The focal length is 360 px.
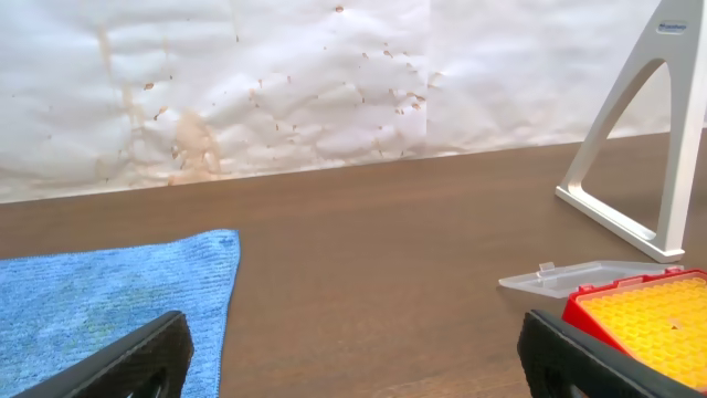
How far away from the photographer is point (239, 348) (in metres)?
0.300

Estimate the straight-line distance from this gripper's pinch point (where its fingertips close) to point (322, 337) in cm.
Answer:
22.8

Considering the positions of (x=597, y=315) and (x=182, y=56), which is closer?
(x=597, y=315)

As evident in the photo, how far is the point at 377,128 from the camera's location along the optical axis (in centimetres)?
61.5

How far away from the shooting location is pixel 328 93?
577mm

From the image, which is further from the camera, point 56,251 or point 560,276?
point 56,251

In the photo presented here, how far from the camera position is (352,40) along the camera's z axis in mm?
551

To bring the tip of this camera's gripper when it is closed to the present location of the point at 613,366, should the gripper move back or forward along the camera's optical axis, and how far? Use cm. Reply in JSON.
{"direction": "back", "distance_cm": 3.2}

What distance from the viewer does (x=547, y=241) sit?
0.416m

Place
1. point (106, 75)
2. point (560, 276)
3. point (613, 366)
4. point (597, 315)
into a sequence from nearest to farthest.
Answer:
point (613, 366)
point (597, 315)
point (560, 276)
point (106, 75)

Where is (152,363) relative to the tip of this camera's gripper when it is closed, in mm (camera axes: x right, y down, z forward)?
(-46, 3, -13)

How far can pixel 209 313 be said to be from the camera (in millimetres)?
330

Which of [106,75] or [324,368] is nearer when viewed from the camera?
[324,368]

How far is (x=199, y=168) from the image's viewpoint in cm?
59.1

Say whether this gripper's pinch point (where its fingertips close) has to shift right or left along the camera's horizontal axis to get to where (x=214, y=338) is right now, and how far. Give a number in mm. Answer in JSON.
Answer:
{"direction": "left", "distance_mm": 112}

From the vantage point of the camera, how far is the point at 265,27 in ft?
1.720

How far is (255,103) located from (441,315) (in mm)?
420

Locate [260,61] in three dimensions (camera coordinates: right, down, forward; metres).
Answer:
(-0.129, -0.210, 0.541)

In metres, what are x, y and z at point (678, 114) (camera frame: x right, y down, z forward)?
(0.321, -0.083, 0.342)

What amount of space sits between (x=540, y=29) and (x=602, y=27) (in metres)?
0.117

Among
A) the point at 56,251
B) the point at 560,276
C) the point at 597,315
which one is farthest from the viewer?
the point at 56,251

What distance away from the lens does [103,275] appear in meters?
0.385

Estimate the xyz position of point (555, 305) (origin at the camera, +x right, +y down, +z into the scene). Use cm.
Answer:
(19.3, 9.7, 32.7)

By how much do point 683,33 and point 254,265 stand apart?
0.469 metres

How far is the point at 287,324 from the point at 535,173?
469mm

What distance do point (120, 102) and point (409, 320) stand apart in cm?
51.1

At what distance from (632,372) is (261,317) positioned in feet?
1.006
